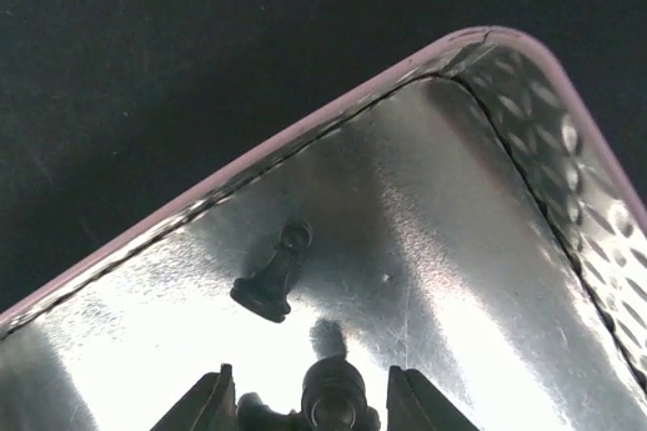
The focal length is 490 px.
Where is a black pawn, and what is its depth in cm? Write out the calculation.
Position in the image: (261, 292)
Edge pixels: (254, 311), (297, 225)
Apparent size = sqrt((297 - 254)^2 + (311 - 225)^2) = 96 px
Actual size ≈ 2.3 cm
Depth = focal length * actual size / apparent size = 490 * 2.3 / 96 = 11.7 cm
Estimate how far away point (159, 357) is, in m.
0.14
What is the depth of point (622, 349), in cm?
12.3
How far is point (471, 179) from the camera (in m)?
0.12
